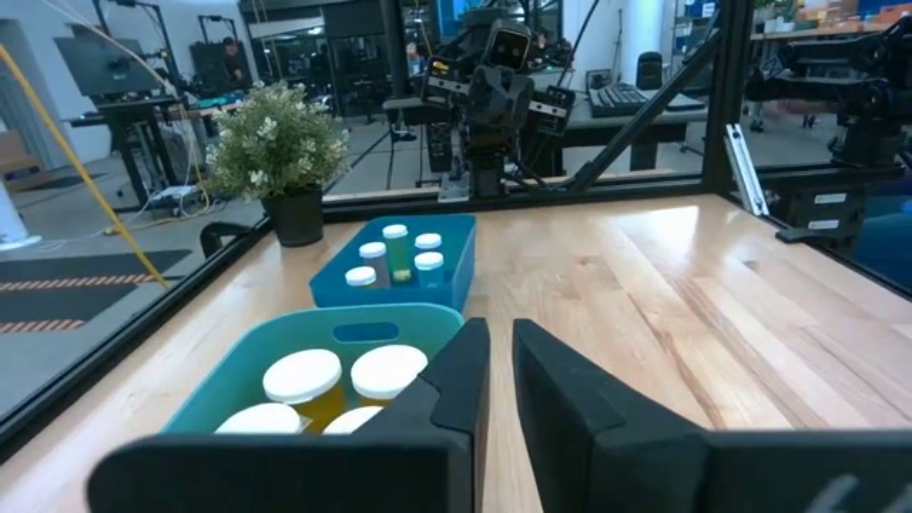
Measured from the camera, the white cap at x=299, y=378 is 27 centimetres away.
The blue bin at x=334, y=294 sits 38 centimetres from the camera.
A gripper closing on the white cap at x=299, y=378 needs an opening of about 4 centimetres.
